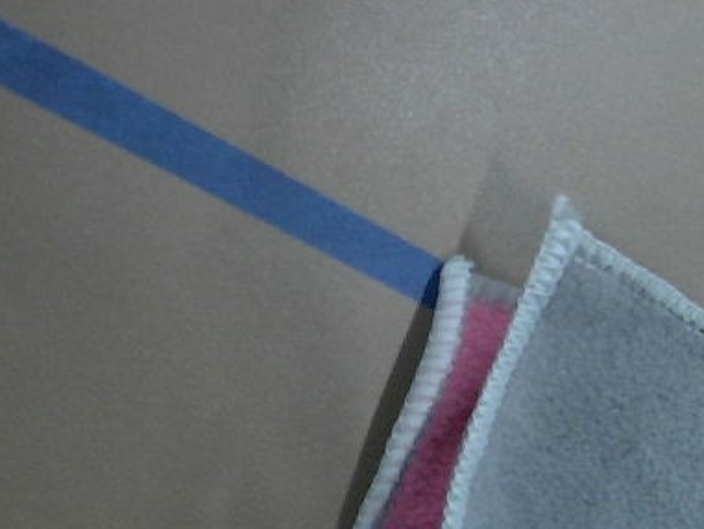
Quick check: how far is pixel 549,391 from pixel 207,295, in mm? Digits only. 77
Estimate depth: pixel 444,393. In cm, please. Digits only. 17.4
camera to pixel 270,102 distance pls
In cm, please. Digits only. 16.5
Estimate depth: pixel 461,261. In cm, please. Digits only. 17.8
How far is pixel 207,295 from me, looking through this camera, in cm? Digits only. 15.9
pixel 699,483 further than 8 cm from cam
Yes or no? yes
